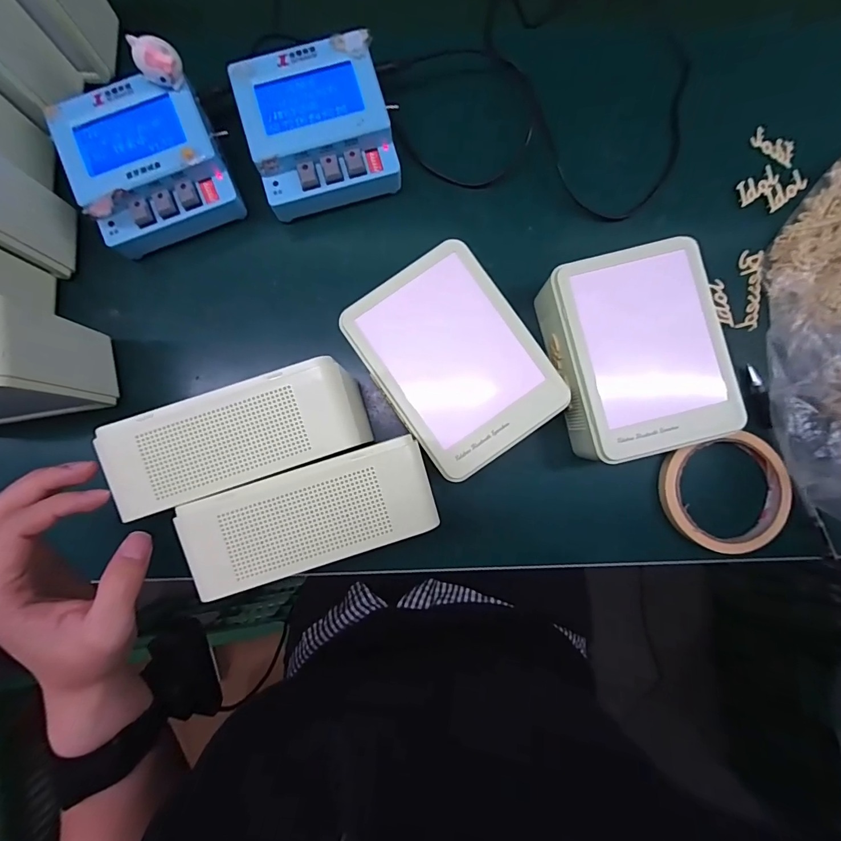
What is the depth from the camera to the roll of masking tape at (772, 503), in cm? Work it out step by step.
Edge pixels: (657, 492), (793, 492)
Actual size across the line of sight: about 10.3 cm
Size in the image = 793 - 657 = 136 px
Focal length: about 420 px
Depth = focal length * actual size / size in the image = 420 * 10.3 / 136 = 31.8 cm
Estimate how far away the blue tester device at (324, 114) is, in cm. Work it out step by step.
Edge pixels: (296, 45), (339, 206)
Actual size across the line of sight: about 12.8 cm
Size in the image = sqrt((339 - 296)^2 + (206 - 45)^2) = 167 px
Depth = focal length * actual size / size in the image = 420 * 12.8 / 167 = 32.2 cm
